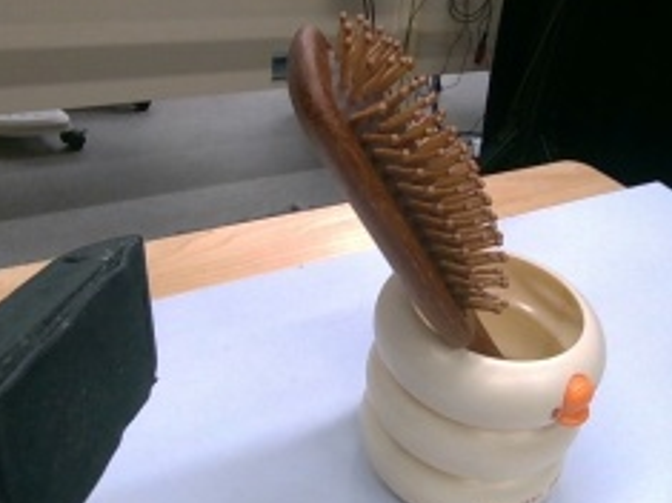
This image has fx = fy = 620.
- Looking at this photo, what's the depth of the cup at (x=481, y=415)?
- 24.5 centimetres
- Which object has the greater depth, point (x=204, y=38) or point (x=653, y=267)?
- Point (x=204, y=38)
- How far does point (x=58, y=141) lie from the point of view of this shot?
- 186.8 centimetres
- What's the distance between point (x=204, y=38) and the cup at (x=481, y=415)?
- 131.0 centimetres
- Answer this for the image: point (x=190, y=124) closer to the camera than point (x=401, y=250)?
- No
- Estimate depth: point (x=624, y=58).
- 145.6 centimetres
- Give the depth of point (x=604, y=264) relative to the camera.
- 48.3 centimetres
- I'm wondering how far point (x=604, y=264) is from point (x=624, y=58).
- 119.2 centimetres
